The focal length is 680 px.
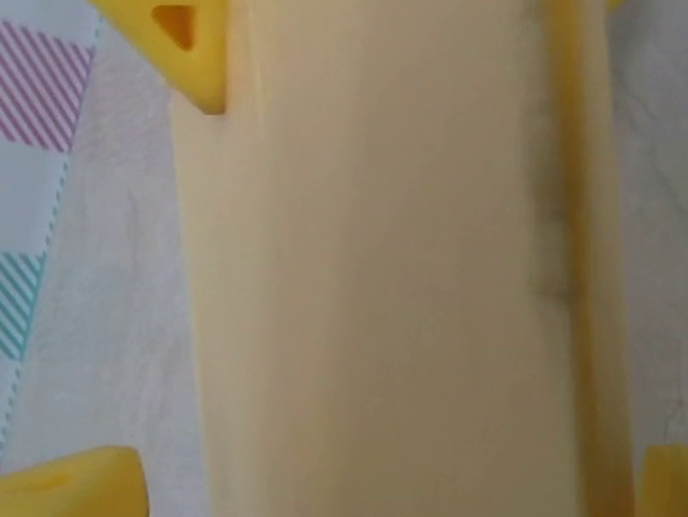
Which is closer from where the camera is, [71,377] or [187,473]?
[187,473]

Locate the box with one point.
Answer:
(395, 260)

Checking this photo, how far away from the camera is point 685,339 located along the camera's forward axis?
0.175 metres

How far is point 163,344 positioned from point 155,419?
1.60 inches

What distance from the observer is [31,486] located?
82 millimetres

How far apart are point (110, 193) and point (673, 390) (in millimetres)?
383

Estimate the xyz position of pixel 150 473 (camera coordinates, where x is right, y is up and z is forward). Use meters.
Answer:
(-0.103, -0.115, 0.372)

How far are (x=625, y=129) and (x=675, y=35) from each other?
0.098ft

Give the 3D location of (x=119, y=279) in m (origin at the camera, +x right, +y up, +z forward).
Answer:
(-0.140, -0.012, 0.433)

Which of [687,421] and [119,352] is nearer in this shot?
[687,421]

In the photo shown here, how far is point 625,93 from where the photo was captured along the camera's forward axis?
195 mm

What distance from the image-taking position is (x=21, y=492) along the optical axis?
0.262 ft

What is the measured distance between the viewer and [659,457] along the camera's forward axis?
85mm

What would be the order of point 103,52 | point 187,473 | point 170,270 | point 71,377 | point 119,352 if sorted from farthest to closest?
point 103,52 > point 71,377 > point 119,352 > point 170,270 > point 187,473

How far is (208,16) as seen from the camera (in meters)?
0.080

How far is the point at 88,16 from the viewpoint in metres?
0.546

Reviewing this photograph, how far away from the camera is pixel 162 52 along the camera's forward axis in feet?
0.265

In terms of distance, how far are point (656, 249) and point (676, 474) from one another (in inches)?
4.58
